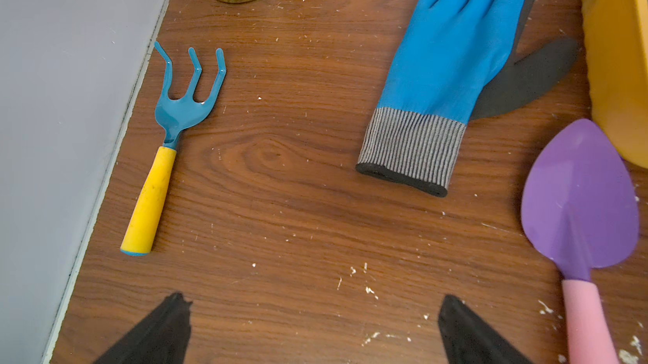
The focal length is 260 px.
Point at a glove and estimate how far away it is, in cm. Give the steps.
Pixel: (457, 47)
Edges: (400, 44), (489, 82)
Size in the image = sqrt((489 - 400)^2 + (82 - 44)^2) = 97 px
Physical size ≈ 8.3 cm
Depth = focal length * physical size / size in the image = 260 * 8.3 / 97 = 22.2 cm
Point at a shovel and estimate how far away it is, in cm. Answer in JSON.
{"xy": [579, 206], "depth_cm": 19.8}
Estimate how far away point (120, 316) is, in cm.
26.0
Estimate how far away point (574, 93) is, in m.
0.227
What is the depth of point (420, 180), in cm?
22.1
